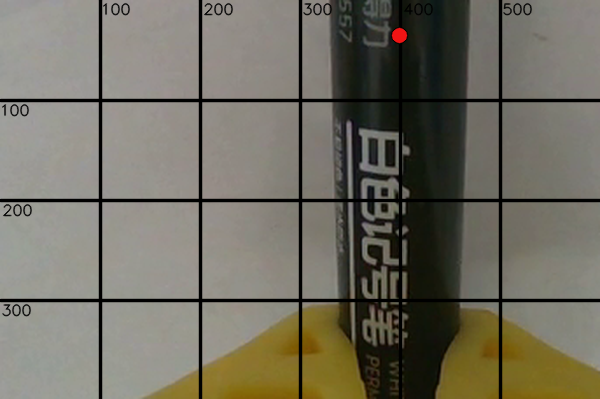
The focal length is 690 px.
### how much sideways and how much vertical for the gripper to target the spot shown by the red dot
Left: 0.1 cm; up: 4.9 cm.

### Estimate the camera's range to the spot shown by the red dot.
6.4 cm.

